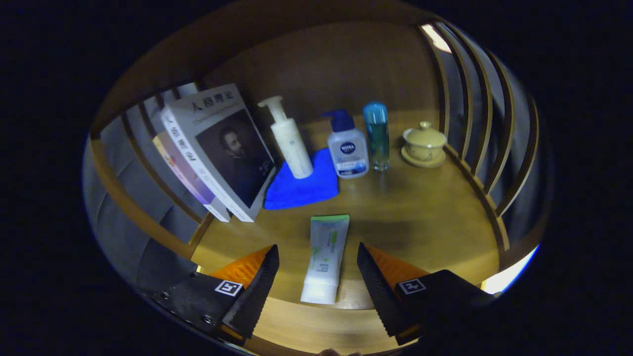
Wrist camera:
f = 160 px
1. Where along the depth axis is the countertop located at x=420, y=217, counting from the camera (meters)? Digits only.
0.189
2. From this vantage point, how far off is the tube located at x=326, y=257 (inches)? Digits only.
7.0
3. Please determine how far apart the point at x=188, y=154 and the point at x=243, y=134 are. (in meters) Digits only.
0.121
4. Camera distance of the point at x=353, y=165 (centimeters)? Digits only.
26.7
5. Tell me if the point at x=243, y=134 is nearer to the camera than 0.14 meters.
No
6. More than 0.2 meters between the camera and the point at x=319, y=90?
Yes
